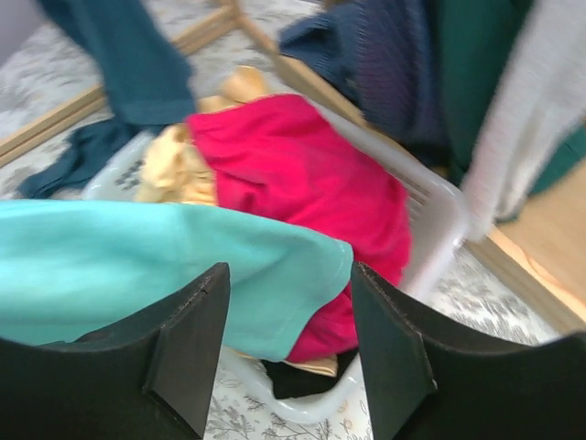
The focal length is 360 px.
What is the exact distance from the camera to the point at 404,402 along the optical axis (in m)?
0.079

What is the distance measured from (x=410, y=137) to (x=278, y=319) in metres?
0.266

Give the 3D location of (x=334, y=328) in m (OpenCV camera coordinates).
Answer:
(0.032, 0.080, 0.275)

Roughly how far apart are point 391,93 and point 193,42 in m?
0.422

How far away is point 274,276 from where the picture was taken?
0.213 m

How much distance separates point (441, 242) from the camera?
331 mm

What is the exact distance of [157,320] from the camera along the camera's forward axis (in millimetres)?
85

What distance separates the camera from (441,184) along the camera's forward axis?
1.165 feet

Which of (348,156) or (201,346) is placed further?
(348,156)

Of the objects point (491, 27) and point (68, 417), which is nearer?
point (68, 417)

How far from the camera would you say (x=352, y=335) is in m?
0.275

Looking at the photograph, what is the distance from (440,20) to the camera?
223mm

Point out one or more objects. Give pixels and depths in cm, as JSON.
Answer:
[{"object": "white basket", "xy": [439, 215], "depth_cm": 35.7}, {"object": "red cloth", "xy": [293, 156], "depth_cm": 31.7}]

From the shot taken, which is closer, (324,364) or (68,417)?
(68,417)

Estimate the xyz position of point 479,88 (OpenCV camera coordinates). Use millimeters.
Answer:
(140, -102, 268)

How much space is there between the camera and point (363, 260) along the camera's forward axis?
0.297 metres

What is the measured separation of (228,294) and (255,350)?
0.126 m

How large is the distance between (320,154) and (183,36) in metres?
0.409
